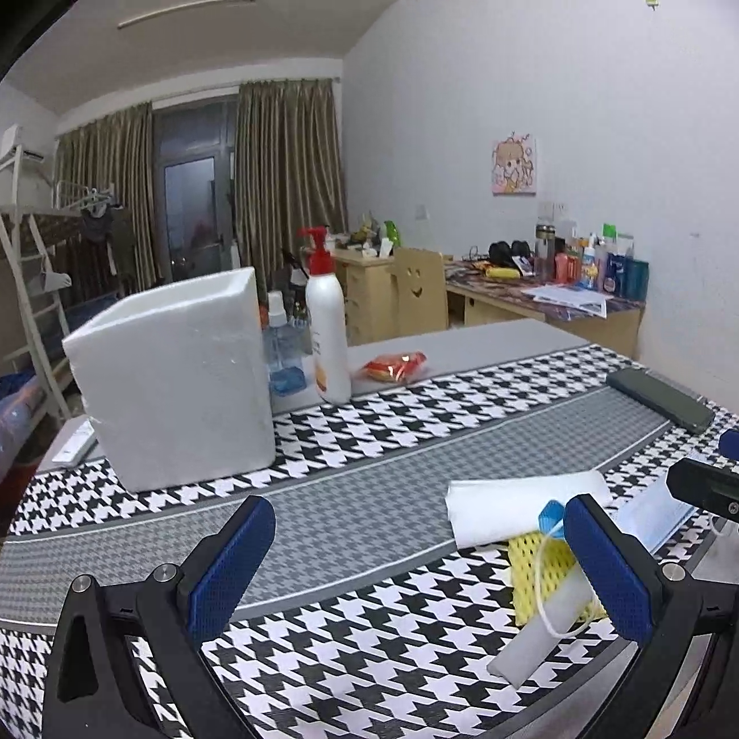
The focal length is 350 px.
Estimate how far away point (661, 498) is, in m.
0.199
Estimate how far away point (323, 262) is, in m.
0.342
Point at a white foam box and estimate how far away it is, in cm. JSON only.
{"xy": [170, 370], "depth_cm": 22.1}
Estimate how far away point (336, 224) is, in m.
3.424
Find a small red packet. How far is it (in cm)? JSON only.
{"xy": [388, 368], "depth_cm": 44.4}
